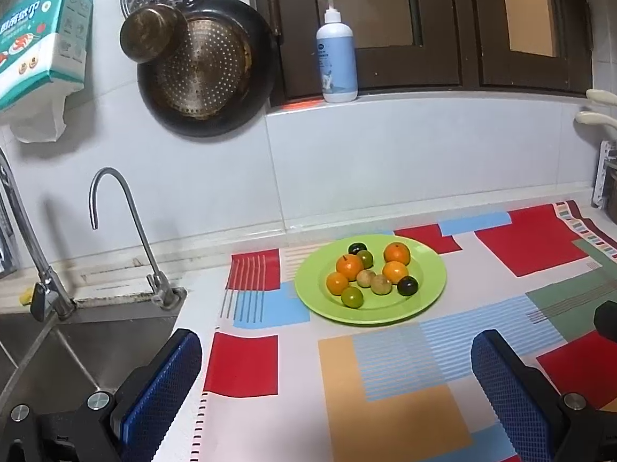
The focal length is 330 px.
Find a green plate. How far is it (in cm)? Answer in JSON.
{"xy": [426, 298], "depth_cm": 40.8}
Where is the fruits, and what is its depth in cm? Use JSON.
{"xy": [372, 274], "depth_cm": 45.2}
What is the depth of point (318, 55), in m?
0.469
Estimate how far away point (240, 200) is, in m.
0.541
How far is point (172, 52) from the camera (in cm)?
37.1
